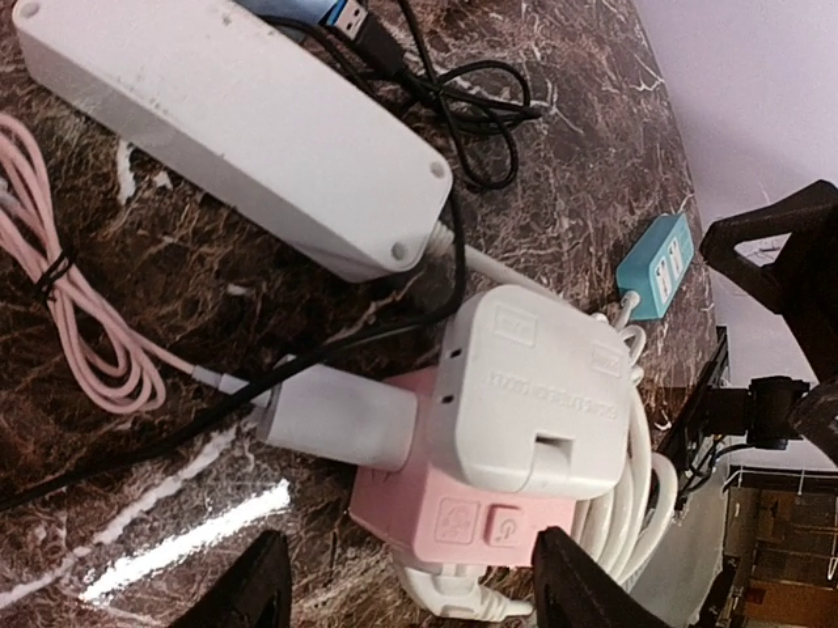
Query: How far and in which direction is the light blue plug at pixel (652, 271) from the gripper's fingertips? Give it as x, y, z in centimetres using camera axes x right, y down, z forward.
Result: (19.2, -9.0, 22.8)
